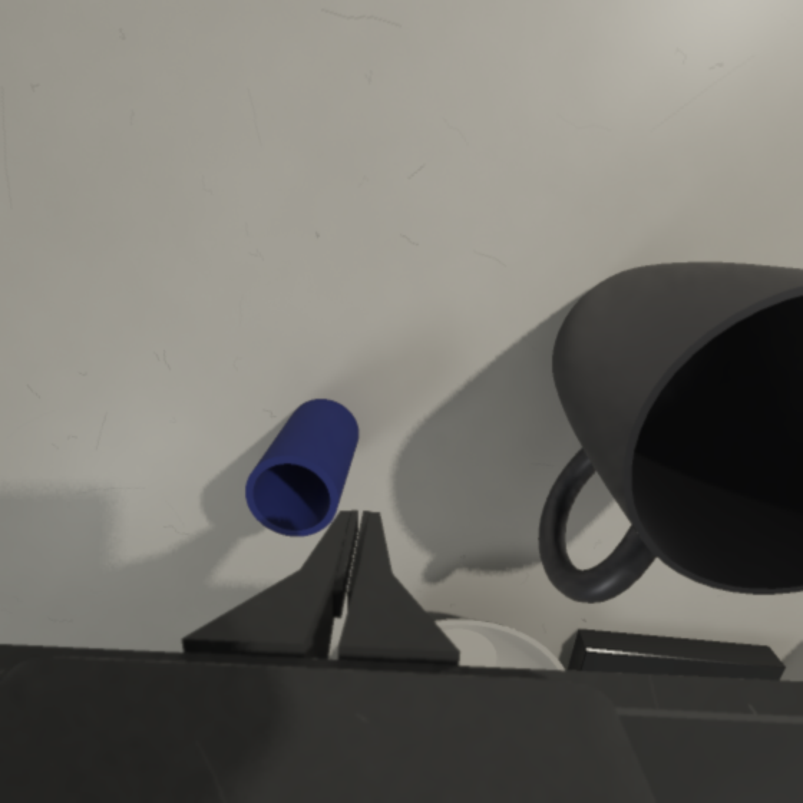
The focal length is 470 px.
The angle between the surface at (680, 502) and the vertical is 2 deg.
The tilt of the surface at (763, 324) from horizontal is 84 deg.
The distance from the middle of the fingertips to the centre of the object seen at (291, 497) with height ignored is 34 mm.
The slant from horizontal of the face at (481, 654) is 0 deg.
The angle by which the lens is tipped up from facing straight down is 21 deg.
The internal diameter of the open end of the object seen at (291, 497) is 26 mm.
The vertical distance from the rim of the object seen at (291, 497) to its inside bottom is 51 mm.
